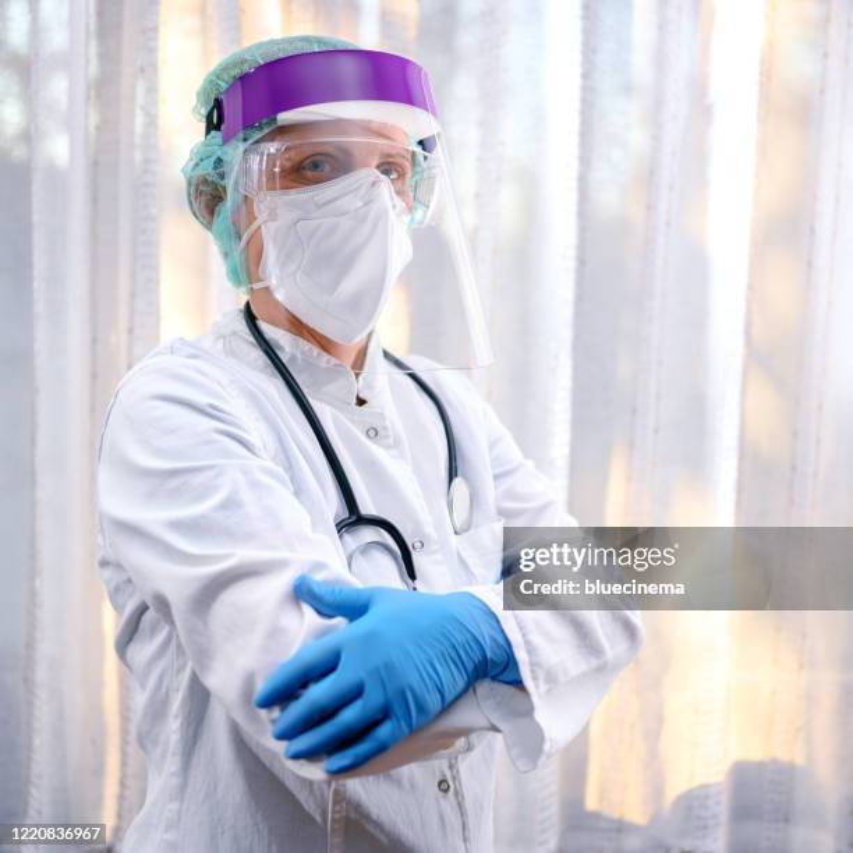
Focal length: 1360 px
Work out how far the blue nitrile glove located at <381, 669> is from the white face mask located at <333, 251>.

38.6 cm

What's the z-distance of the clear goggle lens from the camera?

114.6 cm

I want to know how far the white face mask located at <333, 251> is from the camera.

114.8 cm

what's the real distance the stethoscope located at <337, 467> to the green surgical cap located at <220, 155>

29.9 cm

